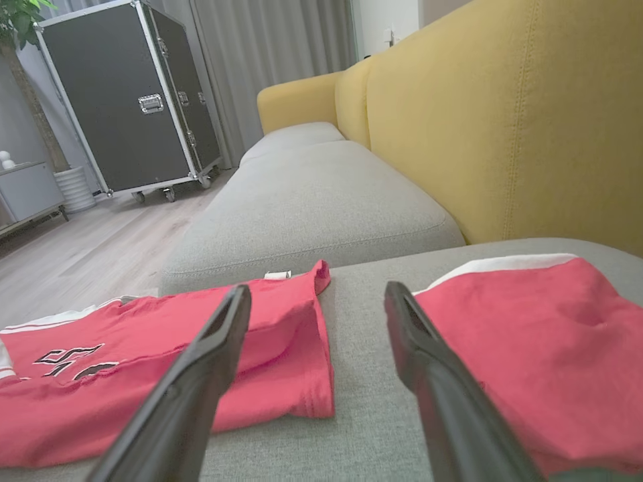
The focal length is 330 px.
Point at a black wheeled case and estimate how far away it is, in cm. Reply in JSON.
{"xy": [132, 101], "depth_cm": 220.4}
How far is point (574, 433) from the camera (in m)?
0.144
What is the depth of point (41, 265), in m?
1.778
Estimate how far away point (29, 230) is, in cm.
259.3
